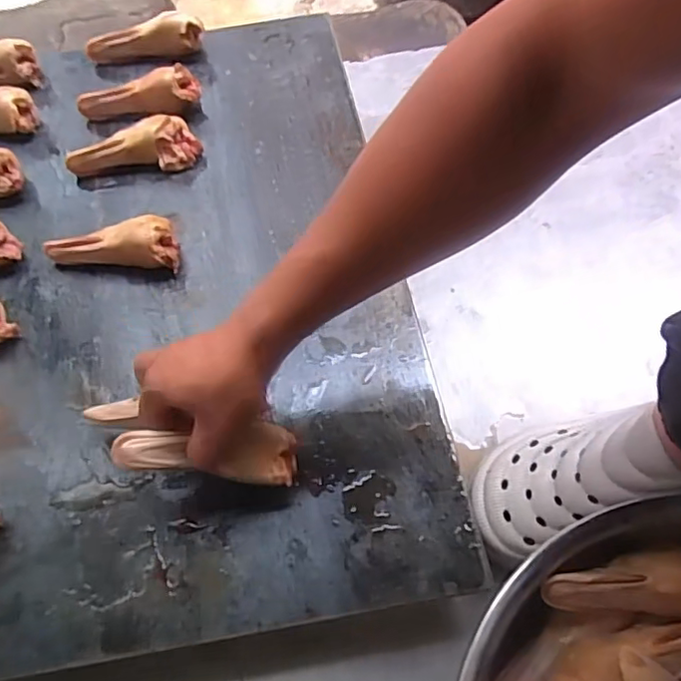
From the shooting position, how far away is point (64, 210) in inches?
24.46

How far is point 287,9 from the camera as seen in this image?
196.0cm

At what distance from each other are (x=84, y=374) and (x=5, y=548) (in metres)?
0.154

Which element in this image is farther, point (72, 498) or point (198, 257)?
point (198, 257)

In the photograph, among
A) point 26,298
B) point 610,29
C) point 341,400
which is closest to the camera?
point 610,29

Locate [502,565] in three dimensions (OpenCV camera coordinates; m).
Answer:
(0.125, 0.175, 0.455)

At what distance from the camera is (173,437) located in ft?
1.364

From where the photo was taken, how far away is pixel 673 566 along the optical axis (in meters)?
0.401

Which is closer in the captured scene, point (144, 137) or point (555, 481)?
point (555, 481)

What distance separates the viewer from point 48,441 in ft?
1.626

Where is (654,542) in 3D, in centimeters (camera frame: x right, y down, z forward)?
(22.1, 14.3, 41.9)

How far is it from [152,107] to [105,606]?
520 millimetres

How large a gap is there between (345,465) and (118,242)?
11.62 inches

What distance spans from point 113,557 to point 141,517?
35mm

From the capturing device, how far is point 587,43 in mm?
258

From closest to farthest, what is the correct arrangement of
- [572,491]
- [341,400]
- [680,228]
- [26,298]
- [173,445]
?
[173,445], [572,491], [341,400], [26,298], [680,228]

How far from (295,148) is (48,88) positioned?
32.4 cm

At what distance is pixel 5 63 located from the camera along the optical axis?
0.690 m

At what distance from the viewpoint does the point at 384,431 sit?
1.612ft

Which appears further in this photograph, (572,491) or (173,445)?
(572,491)

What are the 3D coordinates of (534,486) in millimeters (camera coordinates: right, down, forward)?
(153, 115, 469)

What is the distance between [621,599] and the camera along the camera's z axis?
397 mm

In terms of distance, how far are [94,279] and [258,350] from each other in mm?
286
